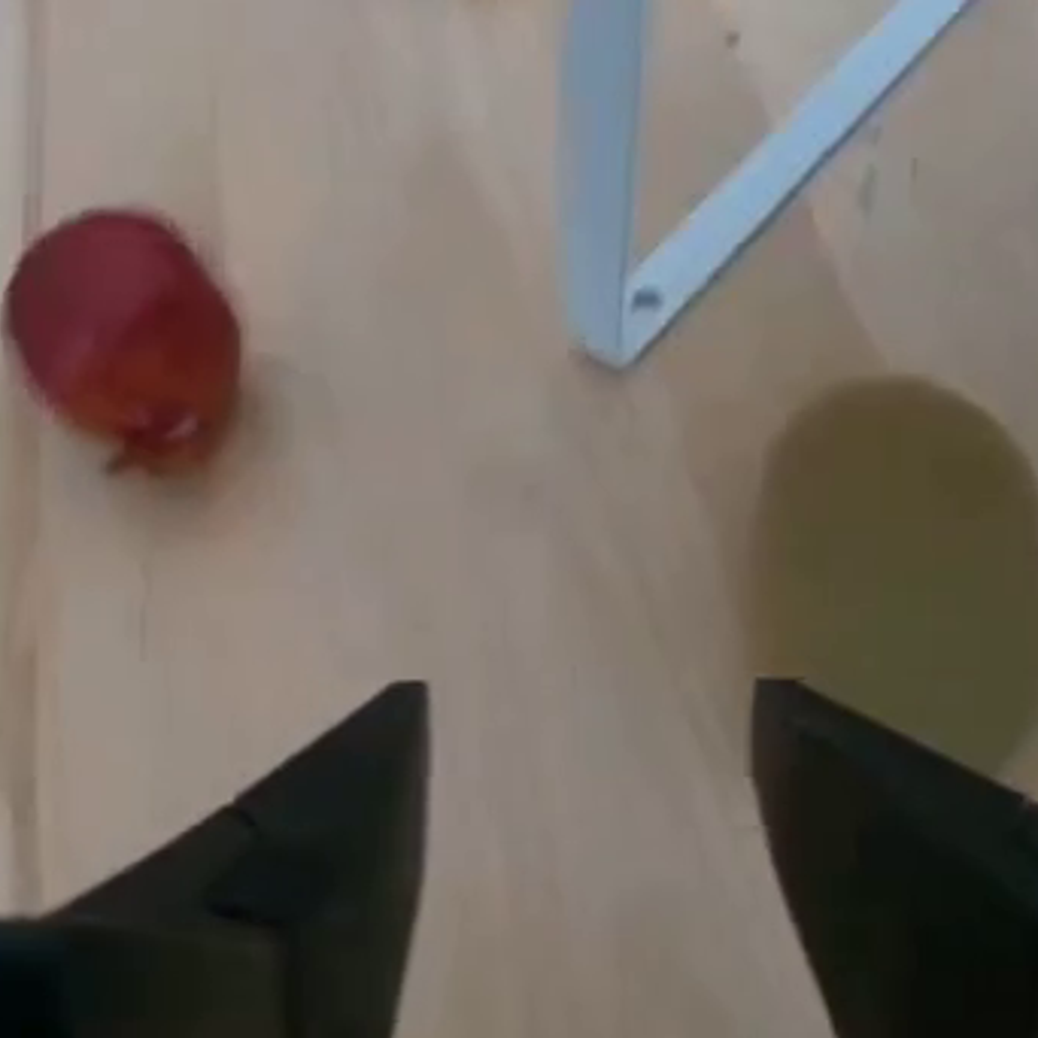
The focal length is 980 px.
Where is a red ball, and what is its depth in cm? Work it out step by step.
Pixel: (125, 329)
Opposite edges: (50, 232), (211, 453)
Apparent size = sqrt((211 - 50)**2 + (453 - 232)**2) = 273 px
Real size ~ 5.3 cm
Distance = focal length * real size / apparent size = 980 * 5.3 / 273 = 19.0 cm
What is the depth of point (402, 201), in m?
0.246
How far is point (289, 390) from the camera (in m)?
0.222
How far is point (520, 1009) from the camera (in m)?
0.162
